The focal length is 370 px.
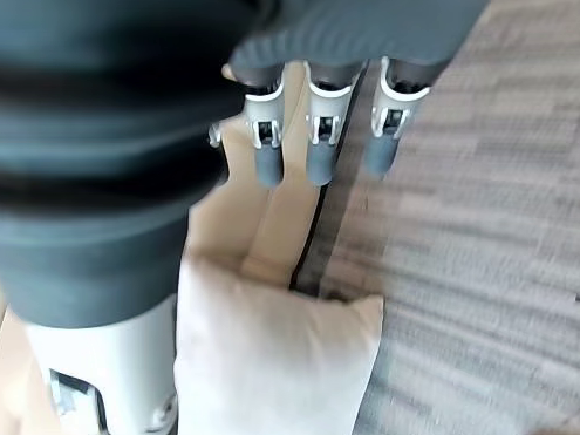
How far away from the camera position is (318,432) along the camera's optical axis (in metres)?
0.589

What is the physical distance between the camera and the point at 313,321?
0.601 m

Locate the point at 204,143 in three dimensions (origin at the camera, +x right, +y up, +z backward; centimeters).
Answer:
(-1.4, 1.2, -6.2)

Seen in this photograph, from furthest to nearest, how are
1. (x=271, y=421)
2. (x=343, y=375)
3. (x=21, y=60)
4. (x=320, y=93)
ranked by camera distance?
(x=343, y=375) → (x=271, y=421) → (x=320, y=93) → (x=21, y=60)

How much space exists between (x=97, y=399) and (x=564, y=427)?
0.676 m

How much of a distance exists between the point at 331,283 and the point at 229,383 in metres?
0.334

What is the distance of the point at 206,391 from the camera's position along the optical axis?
1.463ft

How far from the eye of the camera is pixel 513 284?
0.600 metres

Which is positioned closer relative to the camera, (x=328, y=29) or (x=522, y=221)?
(x=328, y=29)

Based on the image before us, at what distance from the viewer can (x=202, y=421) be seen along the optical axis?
44.3cm

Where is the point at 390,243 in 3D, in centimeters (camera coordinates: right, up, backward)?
(18.3, -4.9, -70.5)

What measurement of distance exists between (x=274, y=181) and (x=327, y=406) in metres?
0.533

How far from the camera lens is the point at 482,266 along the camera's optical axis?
625 mm

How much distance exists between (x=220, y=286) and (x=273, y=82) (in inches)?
16.16

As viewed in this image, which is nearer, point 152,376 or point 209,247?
point 152,376

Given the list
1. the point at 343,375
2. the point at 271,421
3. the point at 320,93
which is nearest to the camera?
the point at 320,93

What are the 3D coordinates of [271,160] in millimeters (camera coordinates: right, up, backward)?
(-9, 26, -170)

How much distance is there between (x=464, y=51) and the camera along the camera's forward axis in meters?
0.723

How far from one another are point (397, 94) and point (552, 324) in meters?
0.580

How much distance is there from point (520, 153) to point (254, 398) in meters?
0.553

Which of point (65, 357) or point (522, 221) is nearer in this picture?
point (65, 357)

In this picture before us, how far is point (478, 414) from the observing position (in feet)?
1.904

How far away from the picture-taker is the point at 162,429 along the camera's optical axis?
7.1 cm
